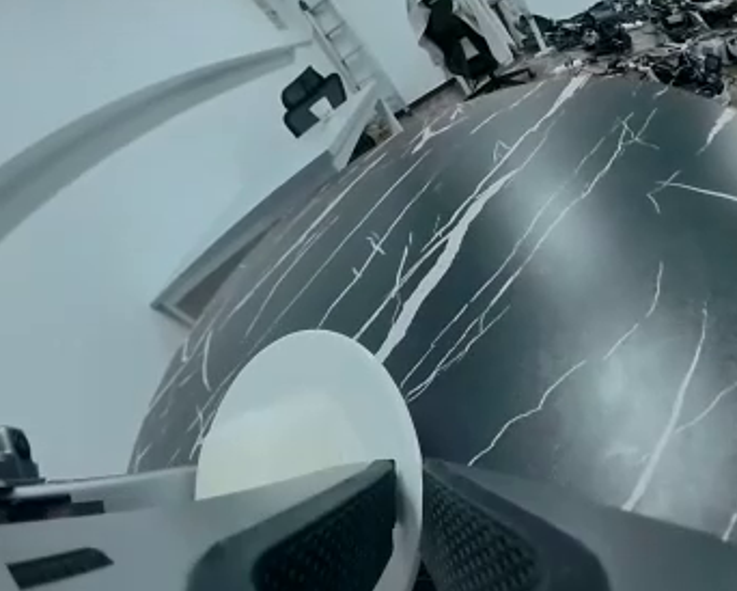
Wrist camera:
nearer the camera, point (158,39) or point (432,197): point (432,197)
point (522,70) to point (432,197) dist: 297 centimeters
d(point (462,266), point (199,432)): 30 centimeters
